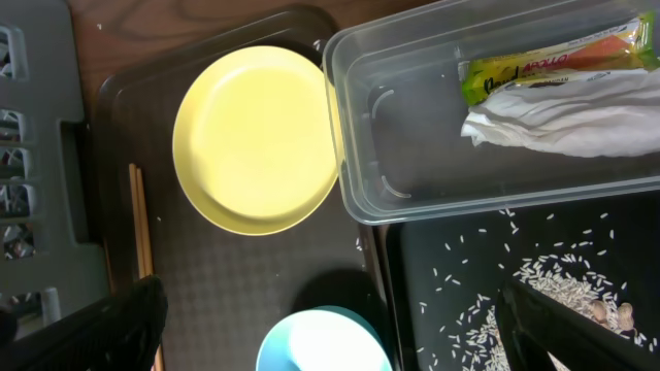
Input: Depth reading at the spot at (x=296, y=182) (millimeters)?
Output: 334
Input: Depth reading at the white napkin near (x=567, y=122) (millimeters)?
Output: 256
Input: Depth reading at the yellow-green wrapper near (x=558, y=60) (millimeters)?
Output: 258
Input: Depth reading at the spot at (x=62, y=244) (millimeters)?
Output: 359
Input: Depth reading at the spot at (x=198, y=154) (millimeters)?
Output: 362
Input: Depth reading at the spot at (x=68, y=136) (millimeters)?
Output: 393
